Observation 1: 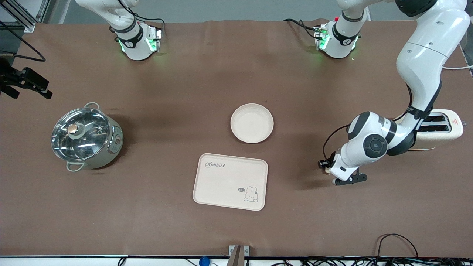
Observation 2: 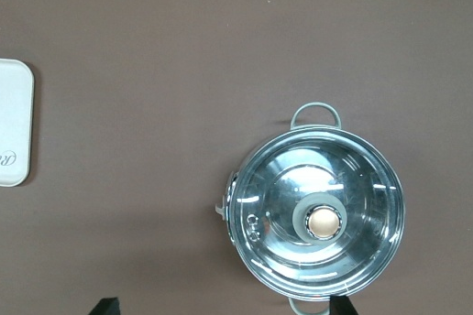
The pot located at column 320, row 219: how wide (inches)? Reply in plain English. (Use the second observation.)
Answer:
To fit around the pot located at column 320, row 219, the fingers should spread 9.5 inches.
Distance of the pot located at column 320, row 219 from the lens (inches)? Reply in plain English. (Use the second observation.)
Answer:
The pot located at column 320, row 219 is at a depth of 17.1 inches.
